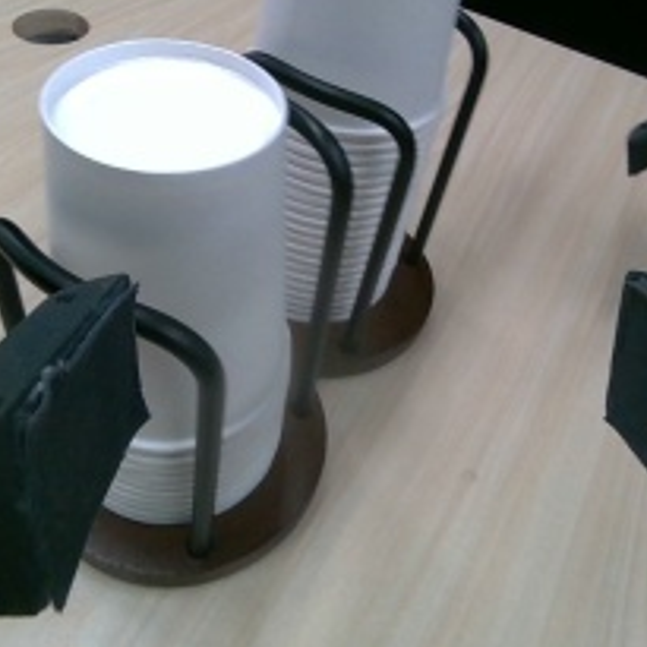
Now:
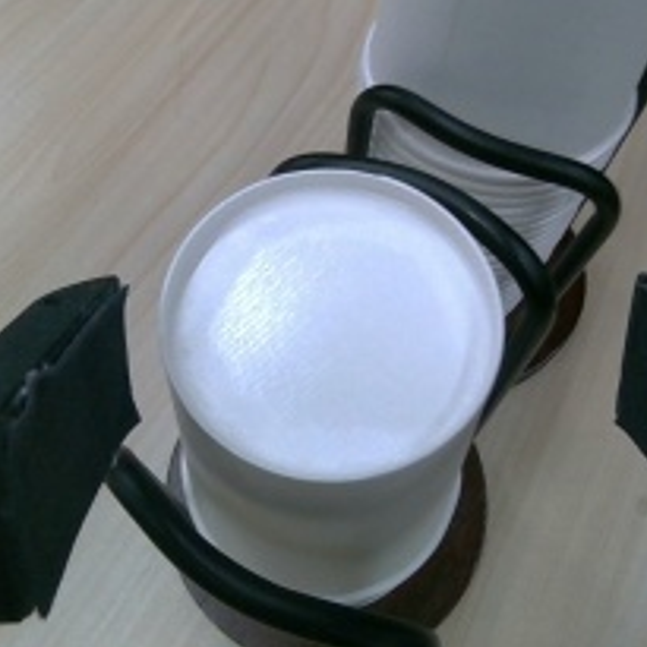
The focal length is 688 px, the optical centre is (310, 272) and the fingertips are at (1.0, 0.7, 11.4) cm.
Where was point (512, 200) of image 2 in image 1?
[353, 158]
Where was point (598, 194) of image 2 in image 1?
[405, 140]
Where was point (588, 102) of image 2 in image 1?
[406, 74]
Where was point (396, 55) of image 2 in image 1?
[269, 35]
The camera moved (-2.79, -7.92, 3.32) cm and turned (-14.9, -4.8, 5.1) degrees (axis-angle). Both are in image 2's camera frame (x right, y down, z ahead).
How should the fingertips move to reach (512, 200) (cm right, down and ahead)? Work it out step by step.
Match in image 1: (353, 158)
Lens distortion: small
With the camera's turn undone = (353, 158) rotated by (14.9, 4.8, -5.1) degrees = (398, -47)
Parallax in y = -47 - 200 = -247 px
Pixels from centre = -47 - 272 = -319 px
Depth = (focal length × move down - pixels from centre × move ahead) / parallax = (688 × (-7.92) - (-319) × 3.32) / (-247) = (-5448.96 - (-1059.08)) / (-247) = -4389.88 / (-247) = 17.8 cm
Right of the camera = (x - centre x) × depth / focal length = (512 - 310) × 17.8 / 688 = 5.2 cm
Down from the camera = (y - centre y) × depth / focal length = (200 - 272) × 17.8 / 688 = -1.9 cm
From the fingertips = (right, down, depth) - fingertips = (5.2, -1.9, 17.8) - (1.0, 0.7, 11.4) = (4.2, -2.6, 6.4) cm
Between the fingers? no
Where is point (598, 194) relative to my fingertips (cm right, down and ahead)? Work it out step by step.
Match in image 1: (405, 140)
Lens distortion: small
With the camera's turn undone = (405, 140) rotated by (14.9, 4.8, -5.1) degrees = (454, -76)
Parallax in y = -76 - 194 = -270 px
Pixels from centre = -76 - 272 = -348 px
Depth = (focal length × move down - pixels from centre × move ahead) / parallax = (688 × (-7.92) - (-348) × 3.32) / (-270) = (-5448.96 - (-1155.36)) / (-270) = -4293.6 / (-270) = 15.9 cm
Right of the camera = (x - centre x) × depth / focal length = (598 - 310) × 15.9 / 688 = 6.7 cm
Down from the camera = (y - centre y) × depth / focal length = (194 - 272) × 15.9 / 688 = -1.8 cm
From the fingertips = (right, down, depth) - fingertips = (6.7, -1.8, 15.9) - (1.0, 0.7, 11.4) = (5.7, -2.5, 4.5) cm
Between the fingers? no
